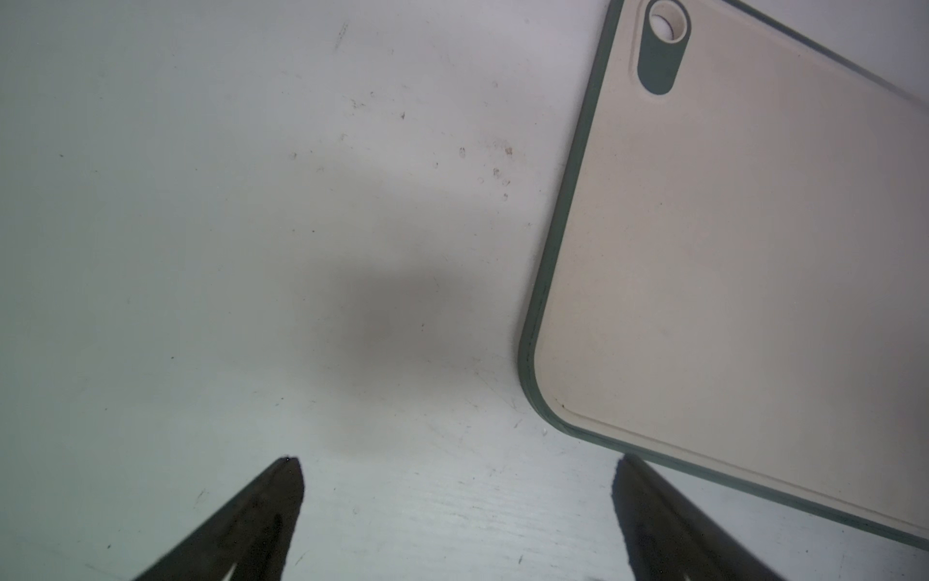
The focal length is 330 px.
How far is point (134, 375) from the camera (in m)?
0.15
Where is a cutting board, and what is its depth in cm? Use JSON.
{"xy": [724, 345], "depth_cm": 19.1}
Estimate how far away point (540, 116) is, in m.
0.19
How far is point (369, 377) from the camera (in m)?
0.16
